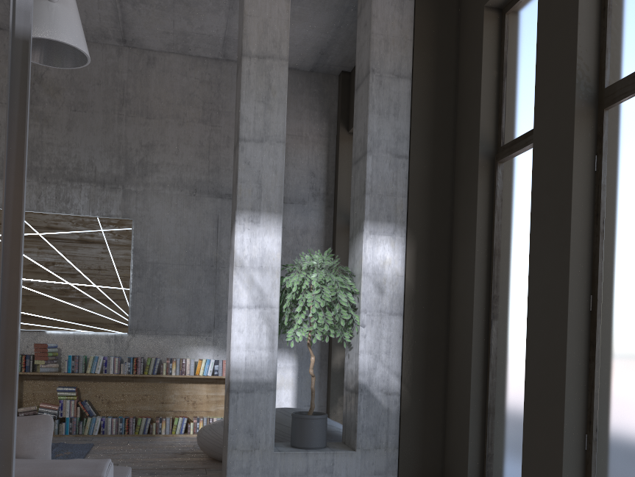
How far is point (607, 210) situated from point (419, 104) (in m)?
2.41

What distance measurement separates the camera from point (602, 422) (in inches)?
155

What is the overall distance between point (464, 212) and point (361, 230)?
931 millimetres

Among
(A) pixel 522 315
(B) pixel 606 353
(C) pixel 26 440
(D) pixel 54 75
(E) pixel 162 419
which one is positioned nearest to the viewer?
(C) pixel 26 440

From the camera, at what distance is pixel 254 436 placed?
5413 millimetres

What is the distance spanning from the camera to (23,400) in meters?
8.16

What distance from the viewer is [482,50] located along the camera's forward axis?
19.0ft

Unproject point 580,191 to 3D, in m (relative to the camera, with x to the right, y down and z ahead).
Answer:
(1.72, -0.30, 4.25)

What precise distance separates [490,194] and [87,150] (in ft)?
18.2

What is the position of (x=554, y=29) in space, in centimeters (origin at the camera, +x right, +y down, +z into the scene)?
(164, -142, 467)

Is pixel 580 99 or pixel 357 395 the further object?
pixel 357 395

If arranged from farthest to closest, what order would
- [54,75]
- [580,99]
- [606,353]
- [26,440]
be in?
1. [54,75]
2. [580,99]
3. [606,353]
4. [26,440]

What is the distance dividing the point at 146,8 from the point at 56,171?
93.1 inches

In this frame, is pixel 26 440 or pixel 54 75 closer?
pixel 26 440

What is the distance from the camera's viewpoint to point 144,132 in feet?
29.4

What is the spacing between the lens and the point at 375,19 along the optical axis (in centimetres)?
616

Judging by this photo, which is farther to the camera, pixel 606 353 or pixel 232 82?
pixel 232 82

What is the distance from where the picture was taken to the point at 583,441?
4.03m

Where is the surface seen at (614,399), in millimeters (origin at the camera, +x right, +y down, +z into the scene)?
(1847, 990, 3866)

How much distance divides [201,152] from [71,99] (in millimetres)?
1767

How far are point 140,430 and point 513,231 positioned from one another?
5446mm

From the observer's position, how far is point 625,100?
4129 mm

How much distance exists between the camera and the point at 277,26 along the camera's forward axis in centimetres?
595
